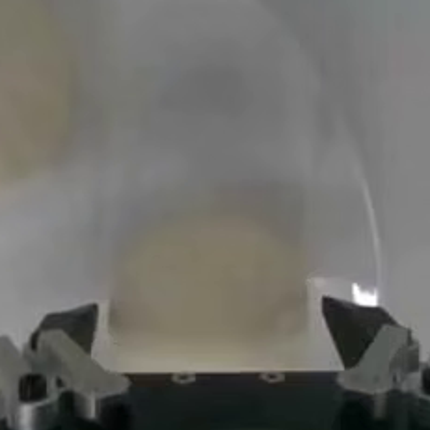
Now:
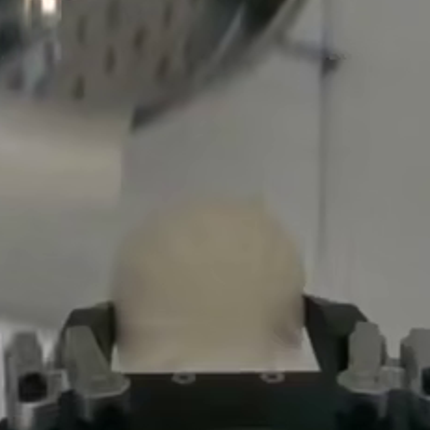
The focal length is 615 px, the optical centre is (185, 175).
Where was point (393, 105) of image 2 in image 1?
out of view
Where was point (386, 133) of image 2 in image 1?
out of view
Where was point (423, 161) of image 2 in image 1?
out of view
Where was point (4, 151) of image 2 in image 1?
out of view
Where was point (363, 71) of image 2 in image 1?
out of view
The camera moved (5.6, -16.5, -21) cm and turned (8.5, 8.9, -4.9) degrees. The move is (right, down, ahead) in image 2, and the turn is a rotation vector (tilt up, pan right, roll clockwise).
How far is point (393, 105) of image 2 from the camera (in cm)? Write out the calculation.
In image 1: out of view, so can't triangulate
Estimated depth ≈ 54.2 cm
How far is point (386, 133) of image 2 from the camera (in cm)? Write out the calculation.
In image 1: out of view, so can't triangulate
Estimated depth ≈ 53.8 cm
